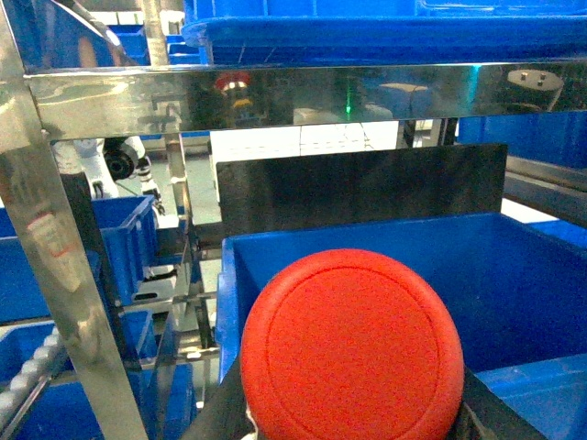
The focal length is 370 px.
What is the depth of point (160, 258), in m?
1.029
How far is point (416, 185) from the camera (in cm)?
59.4
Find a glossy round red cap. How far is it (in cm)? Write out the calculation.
Pixel: (351, 355)
Edges: (242, 344), (459, 344)
Size in pixels = 459 - 242 = 217 px
Physical size: about 3.9 cm
Distance = focal length * physical size / size in pixels = 370 * 3.9 / 217 = 6.6 cm
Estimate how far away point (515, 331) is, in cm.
57.7
